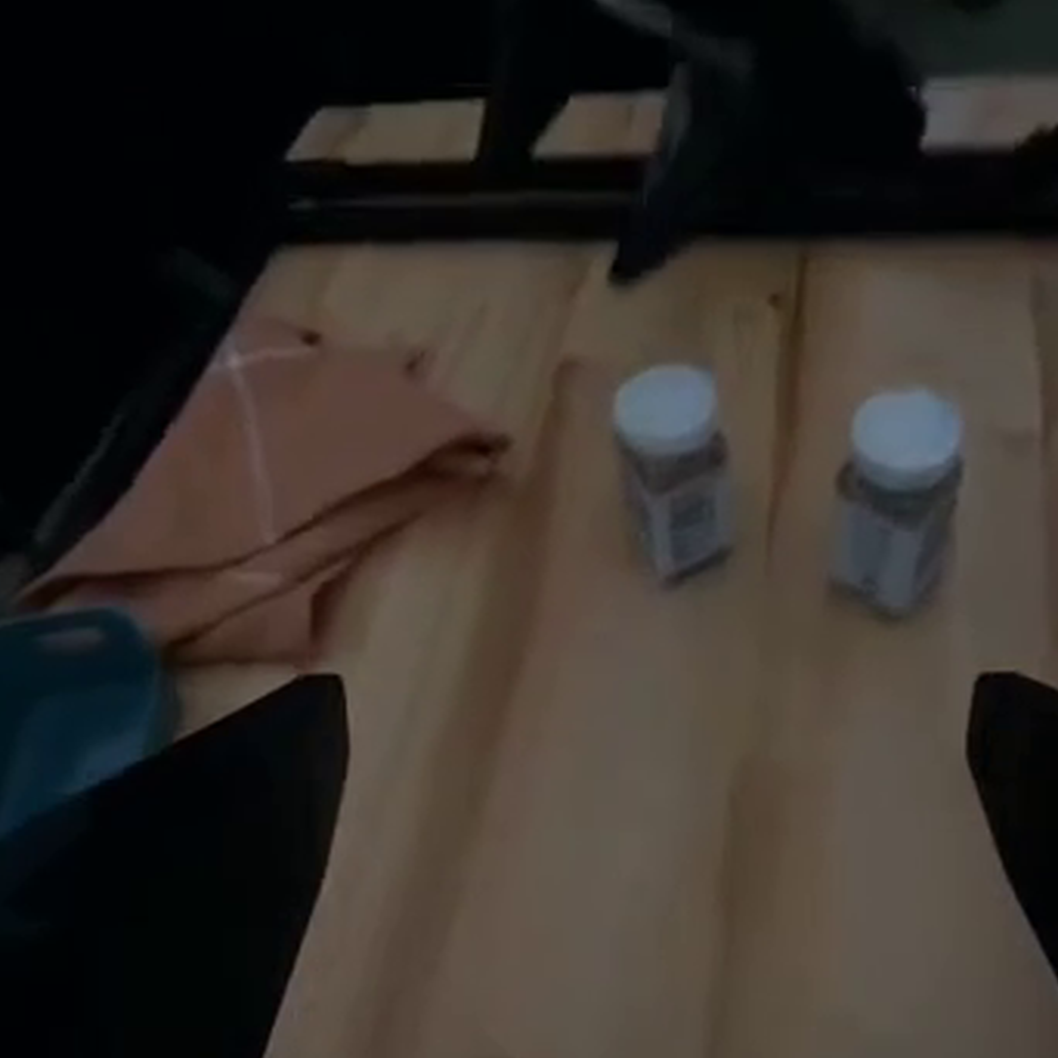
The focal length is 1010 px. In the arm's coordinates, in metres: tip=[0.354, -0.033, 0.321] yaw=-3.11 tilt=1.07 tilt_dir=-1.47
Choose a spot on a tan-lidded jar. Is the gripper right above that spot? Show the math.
Tan-lidded jar: at (663, 406)
Spot straight below the gripper: below the picture
Offset right in the picture: about 0.001 m
Offset up in the picture: about 0.279 m
Picture right, in the arm's axes = (cos(yaw), sin(yaw)) = (cos(-3.11), sin(-3.11)) = (-1.000, -0.032)
Picture up, in the arm's axes = (-sin(yaw), cos(yaw)) = (0.032, -1.000)
Move = offset right * picture right + offset up * picture up = 0.001 * (-1.000, -0.032) + 0.279 * (0.032, -1.000) = (0.008, -0.279) m
Goal = tip + move = (0.354, -0.033) + (0.008, -0.279) = (0.362, -0.312) m
Length of the move = sqrt(0.008^2 + (-0.279)^2) = 0.279 m
Lined up (within 0.02 m)? 0.279 >= 0.02, so no
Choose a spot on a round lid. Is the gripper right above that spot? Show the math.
Round lid: at (901, 422)
Spot straight below the gripper: below the picture
Offset right in the picture: about 0.097 m
Offset up in the picture: about 0.251 m
Picture right, in the arm's axes = (cos(yaw), sin(yaw)) = (cos(-3.11), sin(-3.11)) = (-1.000, -0.032)
Picture up, in the arm's axes = (-sin(yaw), cos(yaw)) = (0.032, -1.000)
Move = offset right * picture right + offset up * picture up = 0.097 * (-1.000, -0.032) + 0.251 * (0.032, -1.000) = (-0.089, -0.254) m
Goal = tip + move = (0.354, -0.033) + (-0.089, -0.254) = (0.265, -0.287) m
Length of the move = sqrt((-0.089)^2 + (-0.254)^2) = 0.269 m
Lined up (within 0.02 m)? 0.269 >= 0.02, so no
